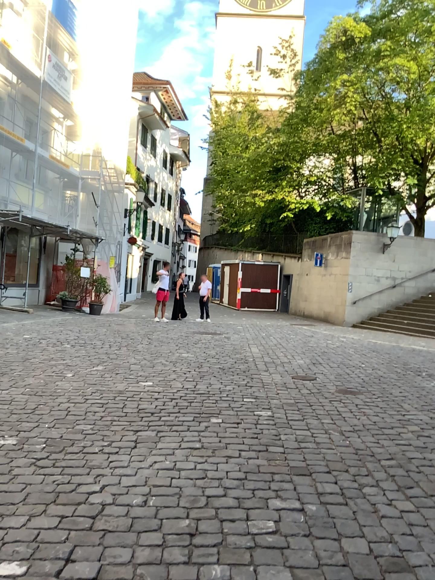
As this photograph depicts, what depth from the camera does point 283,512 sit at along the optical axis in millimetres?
2670

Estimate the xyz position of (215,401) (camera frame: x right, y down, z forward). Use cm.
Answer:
(-1, 121, 497)

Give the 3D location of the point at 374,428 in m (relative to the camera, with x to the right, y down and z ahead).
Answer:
(1.41, 1.30, 4.34)

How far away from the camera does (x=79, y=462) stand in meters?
3.24

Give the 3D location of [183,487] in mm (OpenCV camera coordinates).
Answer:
(-201, 1233, 2922)

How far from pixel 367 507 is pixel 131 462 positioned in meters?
1.53

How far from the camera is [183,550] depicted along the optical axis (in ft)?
7.38

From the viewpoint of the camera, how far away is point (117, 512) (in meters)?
2.58

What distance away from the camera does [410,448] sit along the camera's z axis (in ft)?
12.6

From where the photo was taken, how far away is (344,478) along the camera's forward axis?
3.20 meters

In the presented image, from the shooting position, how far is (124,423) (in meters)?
4.14

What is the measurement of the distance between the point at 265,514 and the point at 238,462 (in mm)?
745

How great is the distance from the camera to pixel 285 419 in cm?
447

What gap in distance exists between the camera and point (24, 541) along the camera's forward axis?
7.48 ft
